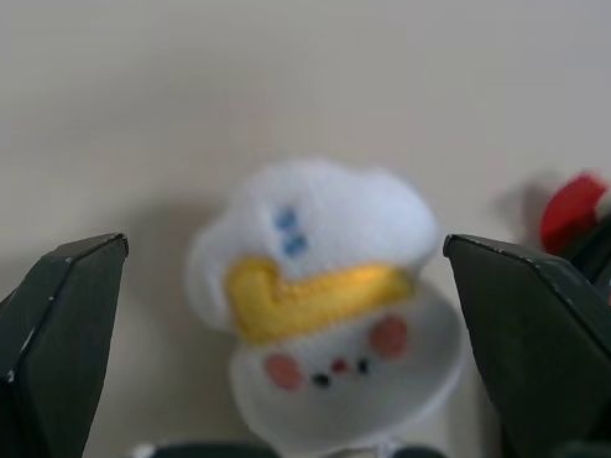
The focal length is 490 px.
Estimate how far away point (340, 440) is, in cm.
10.2
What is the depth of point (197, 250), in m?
0.116
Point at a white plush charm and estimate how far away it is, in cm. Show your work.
Position in the image: (316, 295)
Opposite edges: (289, 163), (356, 447)
Size in the image = √((356 − 289)² + (447 − 163)²) = 292 px
True size ≈ 6.4 cm
Distance = focal length × true size ÷ size in the image = 490 × 6.4 ÷ 292 = 10.7 cm
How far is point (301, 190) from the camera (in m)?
0.109
